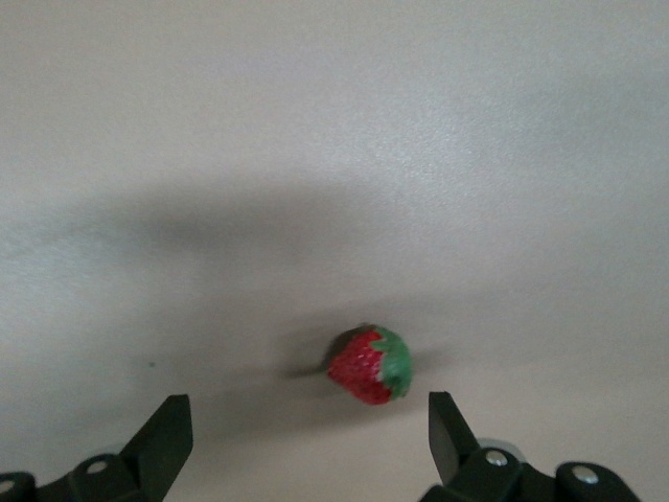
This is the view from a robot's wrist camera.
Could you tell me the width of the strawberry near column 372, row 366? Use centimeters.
approximately 3.3 centimeters

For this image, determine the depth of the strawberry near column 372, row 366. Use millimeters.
approximately 174 millimeters

